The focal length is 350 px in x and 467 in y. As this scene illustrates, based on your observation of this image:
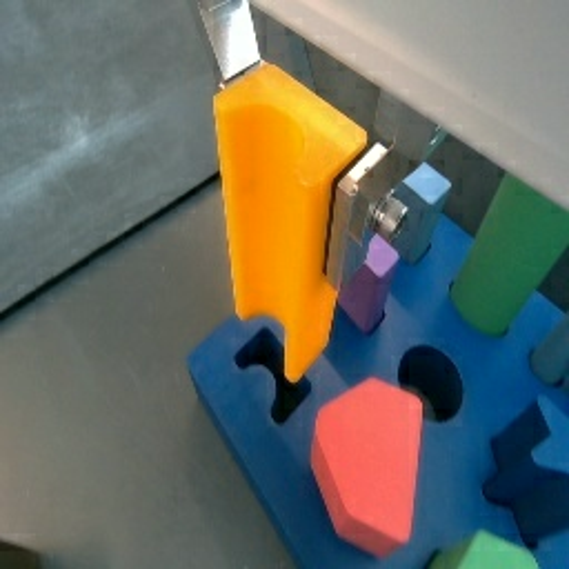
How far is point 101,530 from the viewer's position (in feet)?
0.789

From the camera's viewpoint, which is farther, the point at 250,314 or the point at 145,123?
the point at 145,123

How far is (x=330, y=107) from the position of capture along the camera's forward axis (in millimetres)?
117

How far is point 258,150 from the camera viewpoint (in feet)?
0.435

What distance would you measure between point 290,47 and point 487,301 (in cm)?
33.9

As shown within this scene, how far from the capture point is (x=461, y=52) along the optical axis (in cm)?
6.4

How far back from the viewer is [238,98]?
122 mm

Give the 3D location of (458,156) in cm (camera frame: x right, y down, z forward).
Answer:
(16.6, -8.8, 31.5)

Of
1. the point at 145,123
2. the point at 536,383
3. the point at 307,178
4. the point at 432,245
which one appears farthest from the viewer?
the point at 145,123

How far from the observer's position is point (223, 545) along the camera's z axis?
23.5 cm

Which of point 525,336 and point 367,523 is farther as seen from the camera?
point 525,336

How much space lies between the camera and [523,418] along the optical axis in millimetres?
186

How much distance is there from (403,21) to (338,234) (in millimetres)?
53

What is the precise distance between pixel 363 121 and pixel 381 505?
1.086 ft

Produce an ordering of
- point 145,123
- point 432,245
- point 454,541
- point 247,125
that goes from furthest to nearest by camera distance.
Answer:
point 145,123
point 432,245
point 454,541
point 247,125

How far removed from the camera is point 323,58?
0.423m

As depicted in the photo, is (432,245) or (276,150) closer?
(276,150)

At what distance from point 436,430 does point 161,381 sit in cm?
21.2

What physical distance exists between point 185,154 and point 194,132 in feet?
0.073

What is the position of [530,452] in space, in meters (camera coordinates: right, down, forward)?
(0.121, 0.061, 0.165)

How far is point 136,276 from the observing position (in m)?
0.341

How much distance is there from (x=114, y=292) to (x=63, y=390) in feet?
0.259

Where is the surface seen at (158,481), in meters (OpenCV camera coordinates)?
(-0.088, 0.109, 0.255)
